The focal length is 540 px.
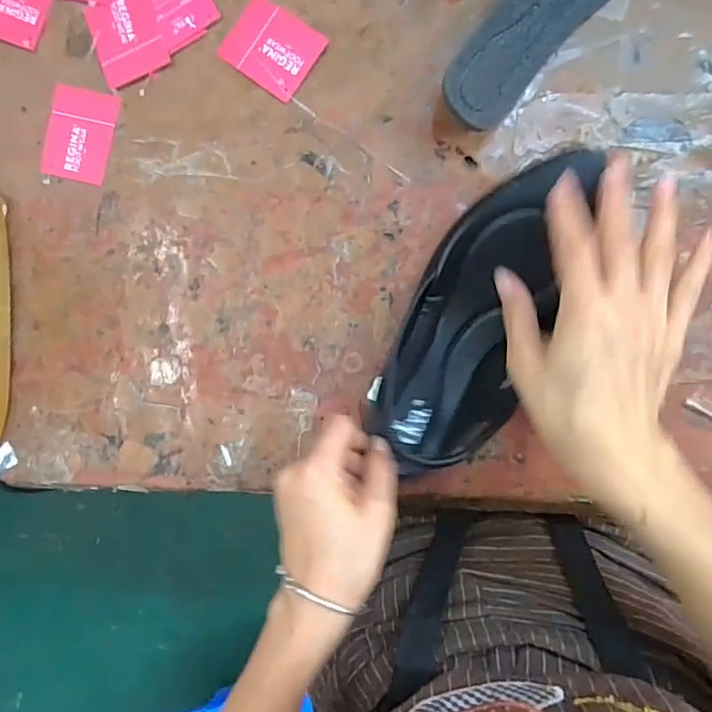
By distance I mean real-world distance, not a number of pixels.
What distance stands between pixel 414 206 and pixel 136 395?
263mm

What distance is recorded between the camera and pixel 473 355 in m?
0.382

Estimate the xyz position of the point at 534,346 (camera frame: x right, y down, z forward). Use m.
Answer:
(0.098, -0.005, 0.301)

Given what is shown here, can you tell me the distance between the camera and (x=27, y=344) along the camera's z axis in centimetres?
44.0

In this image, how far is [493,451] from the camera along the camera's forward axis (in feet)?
1.295

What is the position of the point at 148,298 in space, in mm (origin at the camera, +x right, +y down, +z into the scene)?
(-166, -46, 427)

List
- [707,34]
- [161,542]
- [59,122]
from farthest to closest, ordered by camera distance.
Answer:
[161,542] > [59,122] > [707,34]

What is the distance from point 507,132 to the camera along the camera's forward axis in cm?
39.0

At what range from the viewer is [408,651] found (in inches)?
13.73

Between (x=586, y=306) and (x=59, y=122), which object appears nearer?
(x=586, y=306)

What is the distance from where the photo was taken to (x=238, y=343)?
0.417 metres

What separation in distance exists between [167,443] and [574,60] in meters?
0.415

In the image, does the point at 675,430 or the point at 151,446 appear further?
the point at 151,446

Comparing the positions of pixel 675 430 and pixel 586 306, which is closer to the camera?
pixel 586 306

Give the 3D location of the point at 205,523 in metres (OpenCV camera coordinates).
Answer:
(-0.328, 0.363, 1.176)

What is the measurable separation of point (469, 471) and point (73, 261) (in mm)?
350

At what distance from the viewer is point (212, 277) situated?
421 millimetres

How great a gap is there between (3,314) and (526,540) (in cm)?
45.1

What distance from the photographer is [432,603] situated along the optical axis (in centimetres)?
37.4

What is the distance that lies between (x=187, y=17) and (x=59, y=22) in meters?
0.110

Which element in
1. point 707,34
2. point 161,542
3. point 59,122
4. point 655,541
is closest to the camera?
point 655,541

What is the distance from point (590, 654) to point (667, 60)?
1.302 ft

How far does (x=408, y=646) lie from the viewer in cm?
35.1
